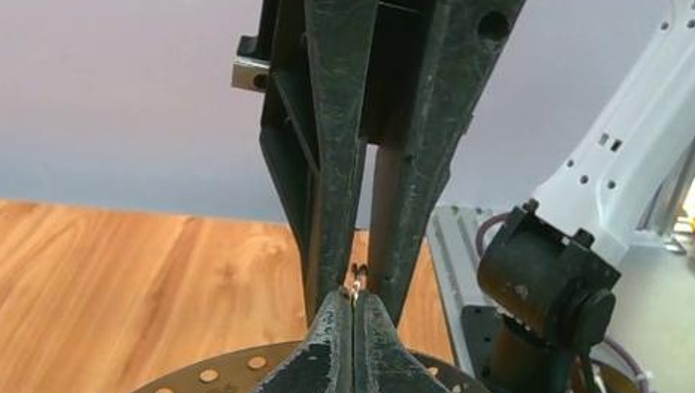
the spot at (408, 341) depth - 550 millimetres
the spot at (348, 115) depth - 154 millimetres
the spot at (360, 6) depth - 151 millimetres
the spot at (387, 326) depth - 119 millimetres
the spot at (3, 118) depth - 725 millimetres
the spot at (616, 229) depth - 420 millimetres
